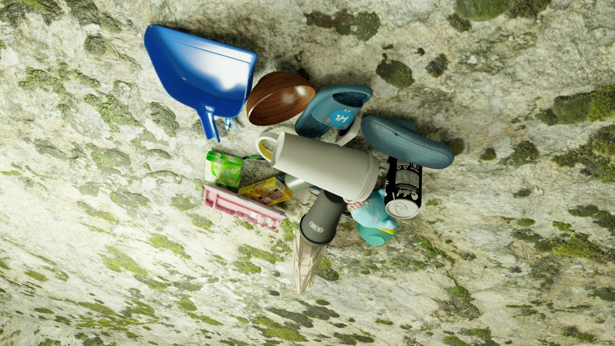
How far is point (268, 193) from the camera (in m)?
1.205
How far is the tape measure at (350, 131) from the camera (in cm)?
95.2
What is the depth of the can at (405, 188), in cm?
99.3
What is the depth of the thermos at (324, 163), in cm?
98.9
